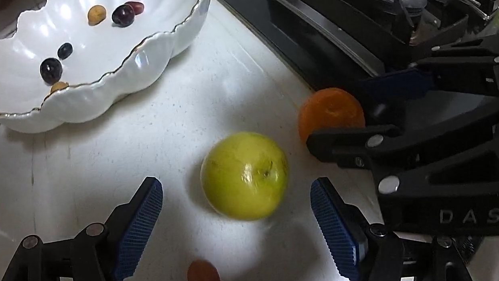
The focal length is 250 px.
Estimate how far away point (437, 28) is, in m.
0.230
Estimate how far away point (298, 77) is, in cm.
20.6
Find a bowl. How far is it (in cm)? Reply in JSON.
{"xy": [113, 61], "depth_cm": 23.2}
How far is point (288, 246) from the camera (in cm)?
12.8
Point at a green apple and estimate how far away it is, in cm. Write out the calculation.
Position in the image: (244, 172)
Edges: (203, 161), (285, 189)
Apparent span = sqrt((285 - 203)^2 + (189 - 161)^2) = 87 px
True span ≈ 4.3 cm
Depth = focal length * true span / apparent span = 250 * 4.3 / 87 = 12.4 cm
